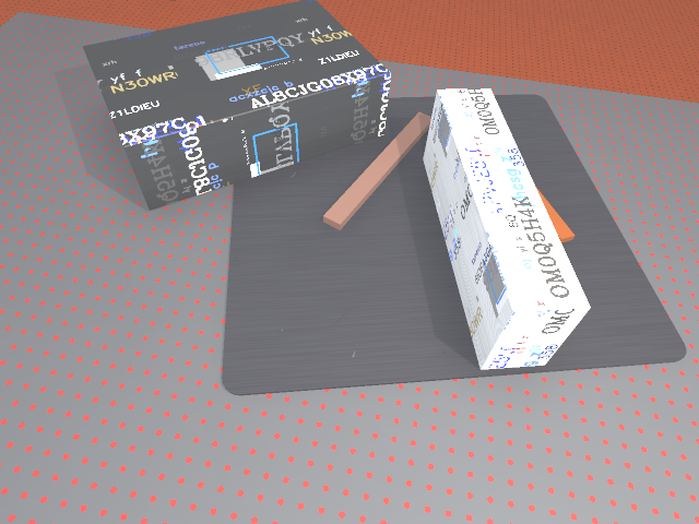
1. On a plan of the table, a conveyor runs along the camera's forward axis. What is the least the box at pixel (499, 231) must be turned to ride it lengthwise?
8°
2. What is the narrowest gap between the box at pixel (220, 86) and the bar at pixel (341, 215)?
14 millimetres
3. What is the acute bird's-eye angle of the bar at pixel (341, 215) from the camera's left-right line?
58°
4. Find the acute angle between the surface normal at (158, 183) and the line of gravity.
90°
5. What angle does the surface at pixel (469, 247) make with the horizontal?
90°
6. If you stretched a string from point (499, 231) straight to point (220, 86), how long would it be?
249 millimetres
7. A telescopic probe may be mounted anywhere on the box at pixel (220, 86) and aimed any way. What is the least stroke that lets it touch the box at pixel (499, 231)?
48 millimetres
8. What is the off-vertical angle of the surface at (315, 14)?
90°
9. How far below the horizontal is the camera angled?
52°
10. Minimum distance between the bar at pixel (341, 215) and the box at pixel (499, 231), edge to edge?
16 millimetres
